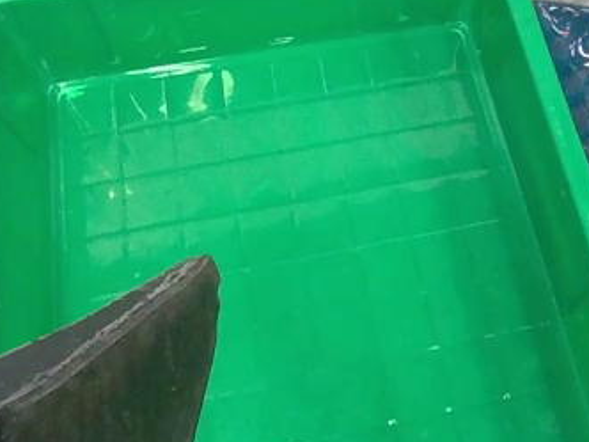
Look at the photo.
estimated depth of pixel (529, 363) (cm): 33
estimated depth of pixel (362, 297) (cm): 35
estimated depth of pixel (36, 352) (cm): 11
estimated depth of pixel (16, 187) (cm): 35
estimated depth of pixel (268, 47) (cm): 40
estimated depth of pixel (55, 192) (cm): 38
